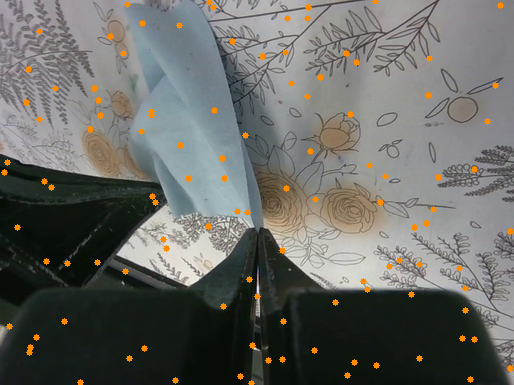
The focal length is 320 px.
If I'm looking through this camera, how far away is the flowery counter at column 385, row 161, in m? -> Estimated at 0.134 metres.
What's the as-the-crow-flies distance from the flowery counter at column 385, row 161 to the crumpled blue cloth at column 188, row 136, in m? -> I'd say 0.100 metres.
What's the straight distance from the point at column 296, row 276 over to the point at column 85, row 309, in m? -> About 0.063 metres apart.
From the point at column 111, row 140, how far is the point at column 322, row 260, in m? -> Roughly 0.166 metres.
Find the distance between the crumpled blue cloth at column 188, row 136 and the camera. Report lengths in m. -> It's roughly 0.168 metres from the lens.
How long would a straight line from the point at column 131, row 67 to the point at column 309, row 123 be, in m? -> Close to 0.110 metres.
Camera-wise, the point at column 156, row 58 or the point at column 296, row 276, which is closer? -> It's the point at column 296, row 276.
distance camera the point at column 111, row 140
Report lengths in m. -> I'd estimate 0.223 metres.
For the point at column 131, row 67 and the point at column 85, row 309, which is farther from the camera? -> The point at column 131, row 67 lies farther out.
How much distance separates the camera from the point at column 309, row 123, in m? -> I'd estimate 0.142 metres.
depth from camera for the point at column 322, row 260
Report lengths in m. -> Close to 0.180 metres.
